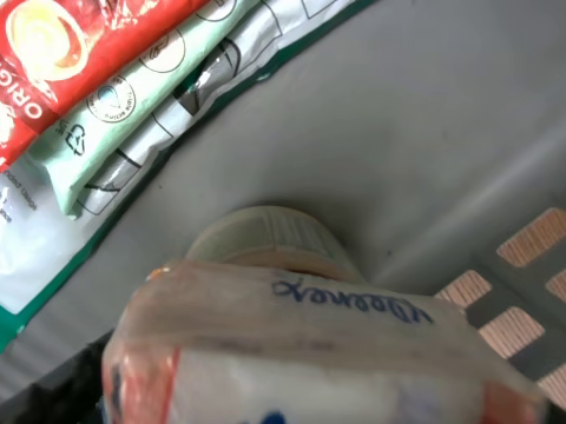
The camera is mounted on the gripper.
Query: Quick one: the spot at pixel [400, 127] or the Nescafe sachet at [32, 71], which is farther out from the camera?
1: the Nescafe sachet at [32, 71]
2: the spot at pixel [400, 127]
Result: 2
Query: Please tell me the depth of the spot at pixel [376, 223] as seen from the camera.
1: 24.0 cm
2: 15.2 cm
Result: 2
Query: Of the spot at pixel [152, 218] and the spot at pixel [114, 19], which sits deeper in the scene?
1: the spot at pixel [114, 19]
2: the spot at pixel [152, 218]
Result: 2
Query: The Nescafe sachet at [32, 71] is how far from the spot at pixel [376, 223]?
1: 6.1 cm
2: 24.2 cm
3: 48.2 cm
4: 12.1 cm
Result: 4
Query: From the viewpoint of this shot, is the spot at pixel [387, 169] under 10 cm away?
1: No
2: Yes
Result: 1
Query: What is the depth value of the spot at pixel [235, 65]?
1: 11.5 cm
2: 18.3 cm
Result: 1
